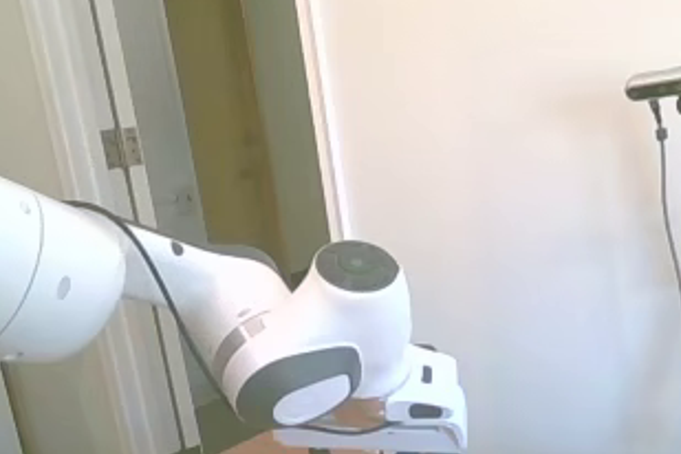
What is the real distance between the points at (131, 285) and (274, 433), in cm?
24.5
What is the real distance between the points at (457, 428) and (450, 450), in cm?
4.7
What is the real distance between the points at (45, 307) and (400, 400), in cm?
35.6
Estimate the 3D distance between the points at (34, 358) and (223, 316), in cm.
19.9
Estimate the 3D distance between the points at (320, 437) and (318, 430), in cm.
1.1
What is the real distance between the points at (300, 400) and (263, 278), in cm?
11.9
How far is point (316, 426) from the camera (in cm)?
86.4
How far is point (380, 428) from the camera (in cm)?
85.9
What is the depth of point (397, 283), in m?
0.72
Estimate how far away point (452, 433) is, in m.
0.85
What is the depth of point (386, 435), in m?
0.87
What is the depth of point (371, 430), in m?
0.86
